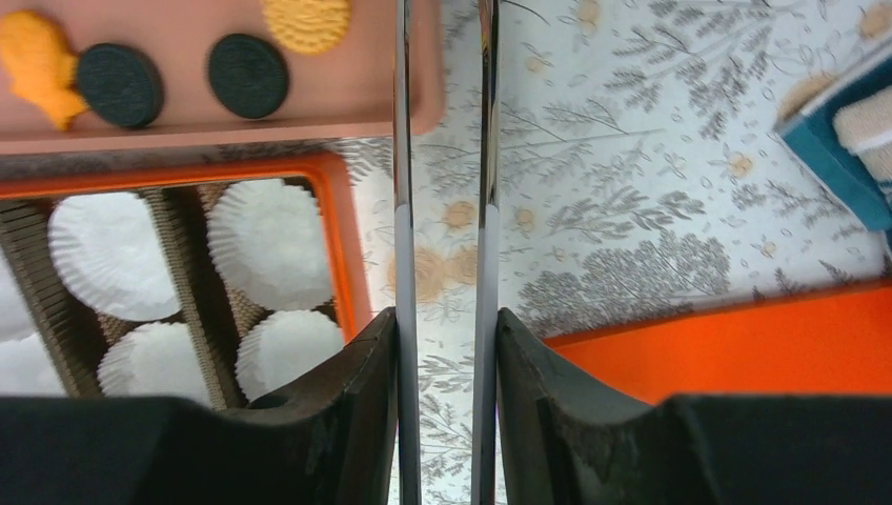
Operator: Turning the camera which way, left or right, would fail to move the black cookie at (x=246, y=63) toward the centre of the frame?
A) right
B) left
Robot: A) right
Operator: If someone said the camera shows the black cookie on the gripper's left, would you agree or disagree?
A) disagree
B) agree
Robot: B) agree
